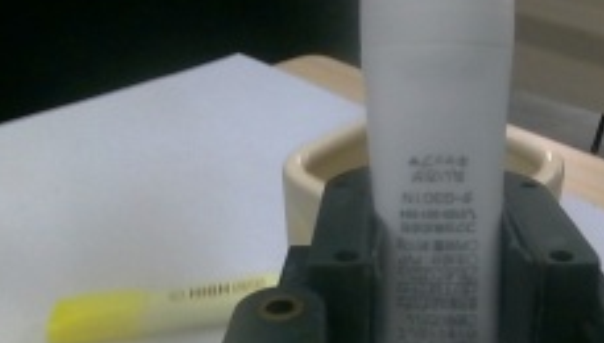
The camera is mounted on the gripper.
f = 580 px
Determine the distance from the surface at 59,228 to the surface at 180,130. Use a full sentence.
Taking depth into account, the surface at 59,228 and the surface at 180,130 are 13.2 centimetres apart.

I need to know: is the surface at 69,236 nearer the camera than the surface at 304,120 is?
Yes

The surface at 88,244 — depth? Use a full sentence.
The surface at 88,244 is at a depth of 34.7 centimetres.

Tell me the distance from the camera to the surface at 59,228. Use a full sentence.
Measured from the camera, the surface at 59,228 is 36.3 centimetres away.

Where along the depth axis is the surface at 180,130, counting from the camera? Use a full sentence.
Along the camera's viewing axis, the surface at 180,130 is 46.7 centimetres out.

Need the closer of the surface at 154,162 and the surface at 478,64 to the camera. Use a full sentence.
Looking at the surface at 154,162 and the surface at 478,64, the camera sits closer to the surface at 478,64.

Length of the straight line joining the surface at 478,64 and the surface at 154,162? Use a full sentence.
The Euclidean distance from the surface at 478,64 to the surface at 154,162 measures 36.9 centimetres.

